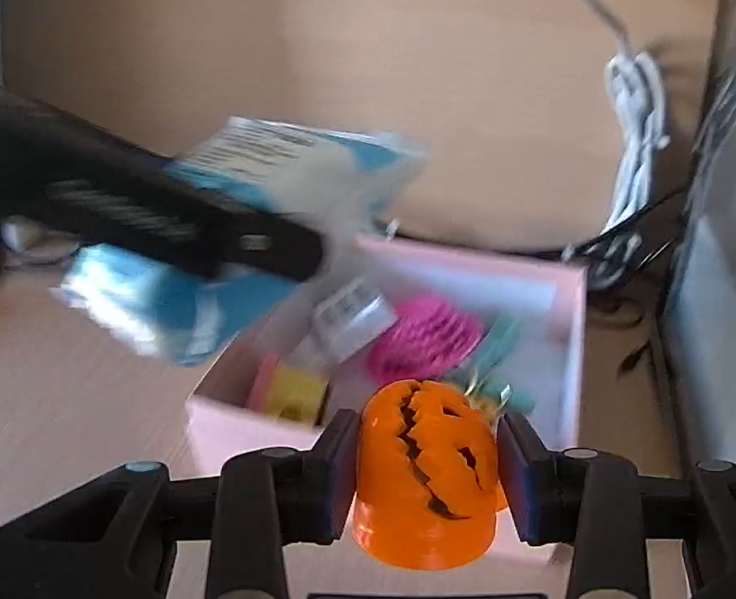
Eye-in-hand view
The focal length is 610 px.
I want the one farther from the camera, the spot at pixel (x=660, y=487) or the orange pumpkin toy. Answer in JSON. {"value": "orange pumpkin toy"}
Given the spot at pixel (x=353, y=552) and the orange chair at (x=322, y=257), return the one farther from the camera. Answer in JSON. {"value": null}
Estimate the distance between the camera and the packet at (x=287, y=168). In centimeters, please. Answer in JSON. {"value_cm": 20.6}
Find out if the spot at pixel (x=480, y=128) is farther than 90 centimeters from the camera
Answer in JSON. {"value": false}
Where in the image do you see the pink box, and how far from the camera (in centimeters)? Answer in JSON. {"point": [555, 300], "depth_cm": 41.8}
